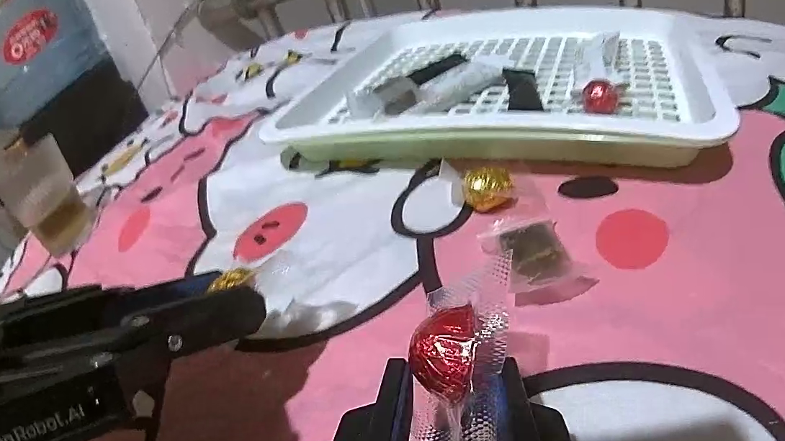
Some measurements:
(1) Width across the red foil candy at <443, 347>, please. Give it in inches.
Solution: Roughly 0.7 inches
(2) the depth at the gold candy at <487, 188> in inches?
Solution: Roughly 8.7 inches
(3) Can you tell how far the red foil candy at <443, 347> is from the camera in inches?
Solution: Roughly 4.3 inches
